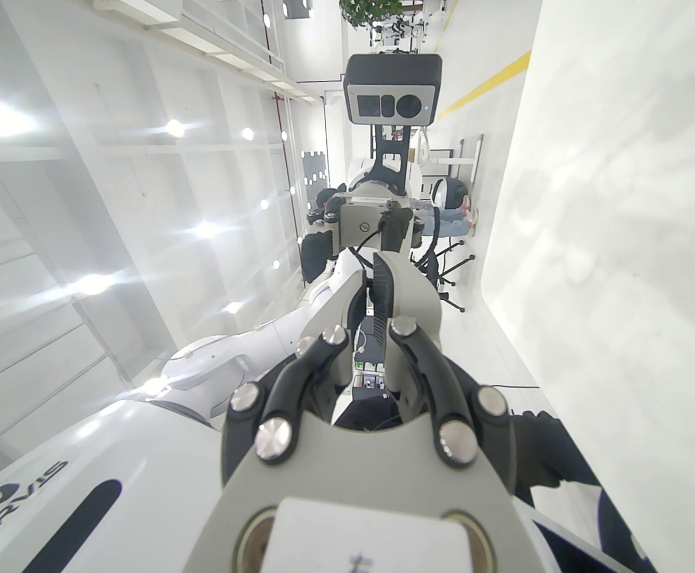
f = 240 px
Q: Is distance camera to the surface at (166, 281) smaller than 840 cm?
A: yes
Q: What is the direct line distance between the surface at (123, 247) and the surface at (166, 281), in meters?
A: 0.804 m
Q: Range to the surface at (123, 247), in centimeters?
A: 373.9 cm
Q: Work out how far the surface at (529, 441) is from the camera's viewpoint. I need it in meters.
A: 0.570 m
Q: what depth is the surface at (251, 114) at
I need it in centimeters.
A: 581.8 cm
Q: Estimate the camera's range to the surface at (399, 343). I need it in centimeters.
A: 8.2 cm
